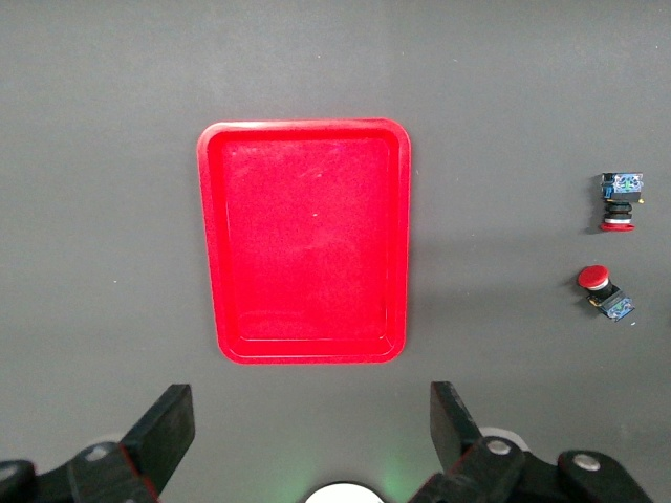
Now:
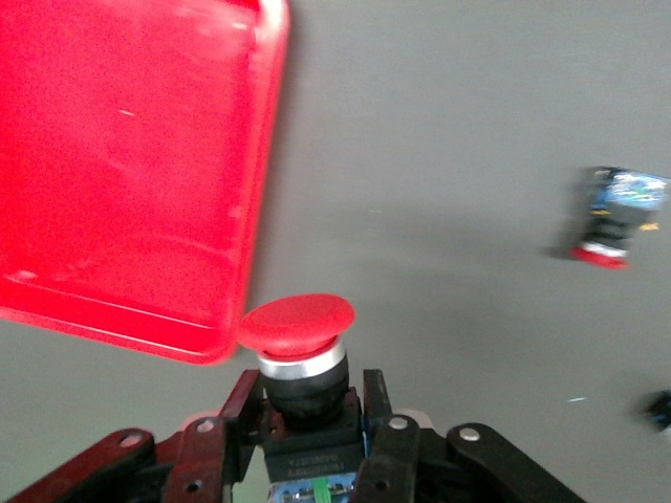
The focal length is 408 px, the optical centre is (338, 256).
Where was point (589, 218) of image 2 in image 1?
[604, 204]
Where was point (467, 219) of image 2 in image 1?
[531, 225]
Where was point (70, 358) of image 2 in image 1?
[288, 385]
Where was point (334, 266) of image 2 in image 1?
[456, 275]
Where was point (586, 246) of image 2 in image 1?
[607, 222]
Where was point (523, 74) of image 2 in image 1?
[542, 137]
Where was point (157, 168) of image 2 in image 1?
[338, 242]
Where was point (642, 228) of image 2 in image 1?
[637, 203]
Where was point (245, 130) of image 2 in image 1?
[390, 207]
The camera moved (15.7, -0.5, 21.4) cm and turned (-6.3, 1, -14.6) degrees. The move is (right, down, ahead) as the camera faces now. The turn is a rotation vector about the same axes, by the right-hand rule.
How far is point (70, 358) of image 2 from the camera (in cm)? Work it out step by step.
Same point in image 1: (288, 385)
Lens distortion: small
With the camera's turn undone = (288, 385) rotated by (6.3, -1, 14.6) degrees = (258, 321)
Disparity in x = 258 - 70 = 188 px
Pixels from centre = 258 - 338 = -80 px
Depth = (focal length · move right - pixels from centre · move ahead) / disparity = (408 · 15.7 - (-80) · 21.4) / 188 = (6405.6 - (-1712)) / 188 = 8117.6 / 188 = 43.2 cm
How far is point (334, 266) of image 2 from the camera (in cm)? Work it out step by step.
Same point in image 1: (456, 275)
Lens distortion: small
With the camera's turn undone = (456, 275) rotated by (6.3, -1, 14.6) degrees = (445, 259)
Disparity in x = 445 - 334 = 111 px
Pixels from centre = 445 - 338 = 107 px
Depth = (focal length · move right - pixels from centre · move ahead) / disparity = (408 · 15.7 - 107 · 21.4) / 111 = (6405.6 - 2289.8) / 111 = 4115.8 / 111 = 37.1 cm
